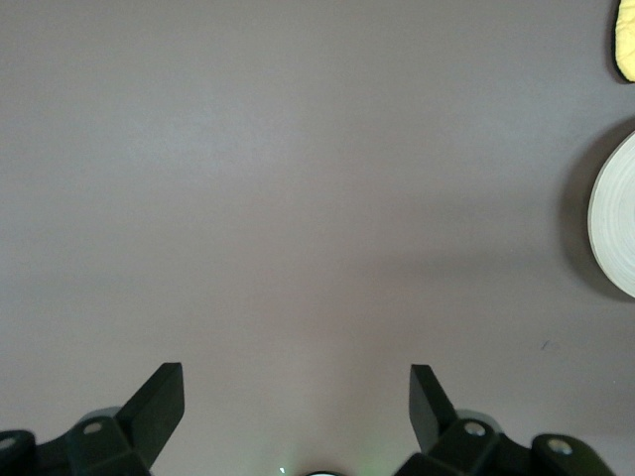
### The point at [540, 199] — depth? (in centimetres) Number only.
59.8

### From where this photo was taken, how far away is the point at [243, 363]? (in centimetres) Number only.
67.4

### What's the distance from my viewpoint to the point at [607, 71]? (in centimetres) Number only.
55.8

